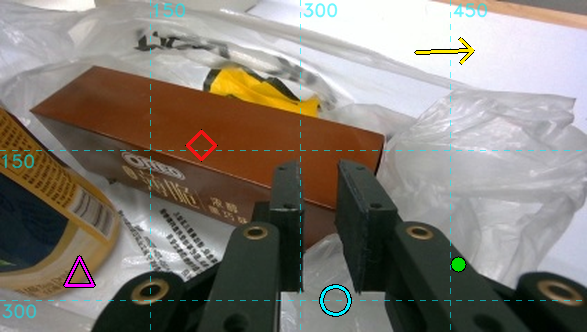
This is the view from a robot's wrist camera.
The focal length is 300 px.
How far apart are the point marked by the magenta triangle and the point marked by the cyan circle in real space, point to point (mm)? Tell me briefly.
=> Best guess: 123 mm.
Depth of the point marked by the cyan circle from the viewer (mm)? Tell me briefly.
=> Around 128 mm.
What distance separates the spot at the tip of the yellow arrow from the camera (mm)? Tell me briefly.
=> Approximately 284 mm.
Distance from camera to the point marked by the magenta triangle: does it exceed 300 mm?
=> No
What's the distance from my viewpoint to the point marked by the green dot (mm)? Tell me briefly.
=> Roughly 61 mm.
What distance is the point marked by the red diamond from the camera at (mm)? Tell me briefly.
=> Its depth is about 129 mm.
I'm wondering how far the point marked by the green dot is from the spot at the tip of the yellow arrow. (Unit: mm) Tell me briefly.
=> roughly 293 mm
